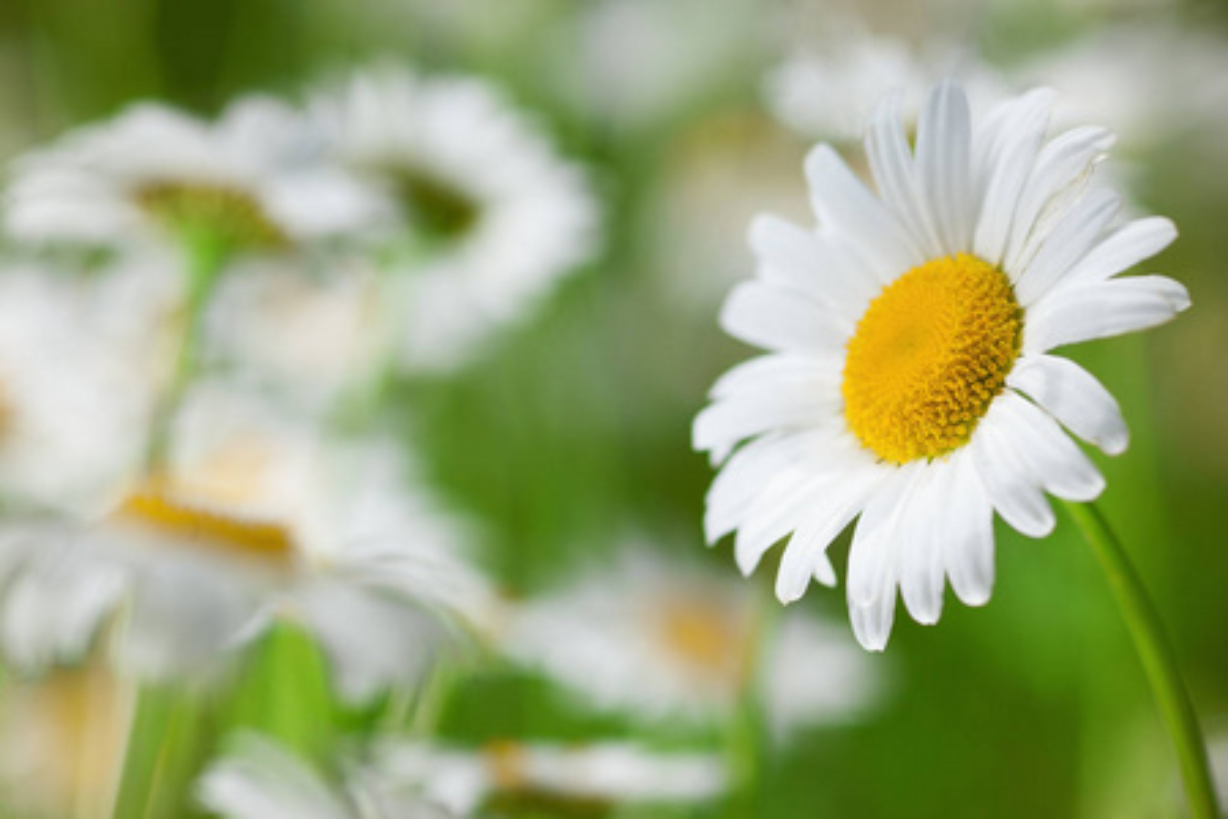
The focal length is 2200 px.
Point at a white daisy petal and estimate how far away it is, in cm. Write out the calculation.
Pixel: (945, 165)
Endpoints: (942, 83), (951, 252)
Apparent size = sqrt((951 - 942)^2 + (252 - 83)^2) = 169 px
Real size: about 1.3 cm
Depth = focal length * real size / apparent size = 2200 * 1.3 / 169 = 16.9 cm
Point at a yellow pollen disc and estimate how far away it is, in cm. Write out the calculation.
Pixel: (931, 358)
Endpoints: (874, 451), (989, 266)
Apparent size = sqrt((989 - 874)^2 + (451 - 266)^2) = 218 px
Real size: about 1.7 cm
Depth = focal length * real size / apparent size = 2200 * 1.7 / 218 = 17.2 cm
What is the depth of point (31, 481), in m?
0.273
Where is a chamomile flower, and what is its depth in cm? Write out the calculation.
Pixel: (929, 356)
Endpoints: (787, 601), (1049, 94)
Apparent size = sqrt((1049 - 787)^2 + (601 - 94)^2) = 571 px
Real size: about 4.4 cm
Depth = focal length * real size / apparent size = 2200 * 4.4 / 571 = 17.0 cm
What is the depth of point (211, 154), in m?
0.231
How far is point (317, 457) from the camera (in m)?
0.279
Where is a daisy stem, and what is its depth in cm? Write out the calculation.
Pixel: (189, 334)
Endpoints: (154, 470), (211, 233)
Apparent size = sqrt((211 - 154)^2 + (470 - 233)^2) = 244 px
Real size: about 2.7 cm
Depth = focal length * real size / apparent size = 2200 * 2.7 / 244 = 24.3 cm
